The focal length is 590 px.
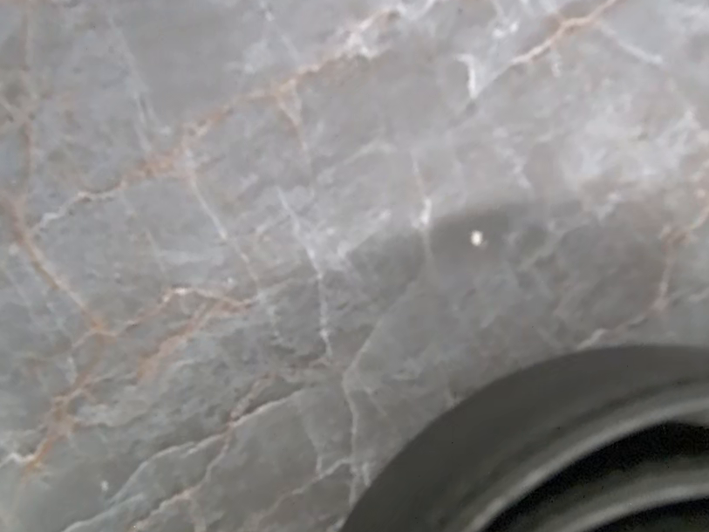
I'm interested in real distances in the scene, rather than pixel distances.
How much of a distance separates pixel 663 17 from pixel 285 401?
8.3cm

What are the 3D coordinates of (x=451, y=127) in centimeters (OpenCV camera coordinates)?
(1.5, -1.9, 9.9)

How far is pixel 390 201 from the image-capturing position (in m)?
0.097

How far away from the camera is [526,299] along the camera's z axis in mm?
97

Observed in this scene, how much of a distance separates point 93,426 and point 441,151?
0.069 meters

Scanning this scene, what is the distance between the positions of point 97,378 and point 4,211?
0.092 feet

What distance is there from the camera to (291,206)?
0.095 meters

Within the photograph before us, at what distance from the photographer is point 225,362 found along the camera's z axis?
3.60 inches

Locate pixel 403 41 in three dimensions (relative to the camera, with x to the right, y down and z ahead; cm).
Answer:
(0.7, -3.2, 9.9)

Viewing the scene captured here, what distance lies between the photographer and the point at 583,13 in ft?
0.336

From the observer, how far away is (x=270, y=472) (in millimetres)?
90

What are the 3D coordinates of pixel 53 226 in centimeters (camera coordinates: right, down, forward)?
(-4.7, -0.5, 9.1)

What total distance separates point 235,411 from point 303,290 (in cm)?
2.1

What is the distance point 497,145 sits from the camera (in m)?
0.099

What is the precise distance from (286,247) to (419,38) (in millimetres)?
37

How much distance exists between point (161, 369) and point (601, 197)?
0.247ft

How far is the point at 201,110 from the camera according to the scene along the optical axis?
0.312 feet

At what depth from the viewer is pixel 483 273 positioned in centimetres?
9.7
